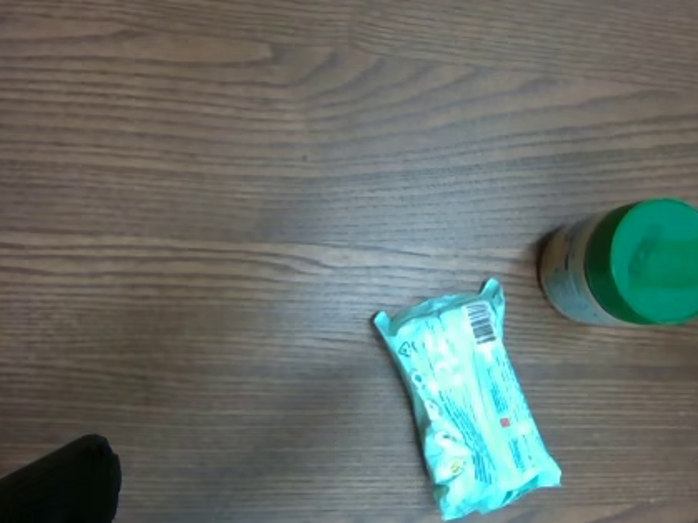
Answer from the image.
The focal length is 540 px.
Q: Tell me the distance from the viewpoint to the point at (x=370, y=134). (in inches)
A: 13.4 inches
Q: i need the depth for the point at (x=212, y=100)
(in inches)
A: 13.1 inches
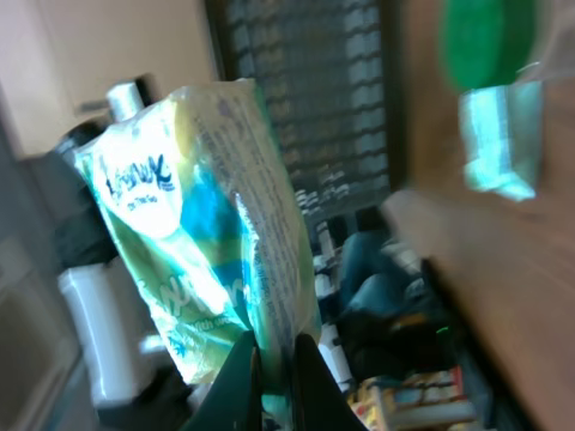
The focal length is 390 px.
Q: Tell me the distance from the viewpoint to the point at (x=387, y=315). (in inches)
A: 20.6 inches
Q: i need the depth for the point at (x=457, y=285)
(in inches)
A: 20.3 inches
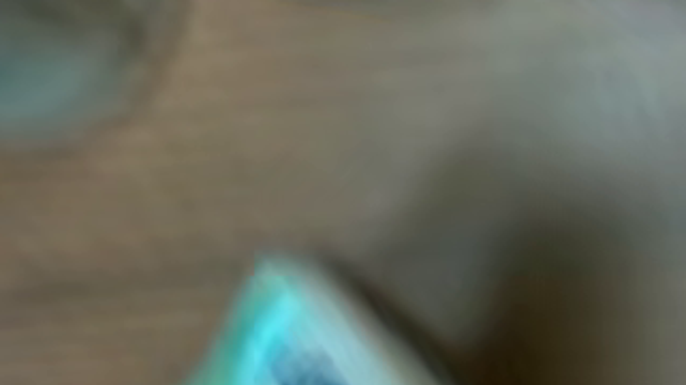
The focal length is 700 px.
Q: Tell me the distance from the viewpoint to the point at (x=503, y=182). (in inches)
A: 5.1 inches
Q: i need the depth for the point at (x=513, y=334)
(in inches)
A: 5.0 inches
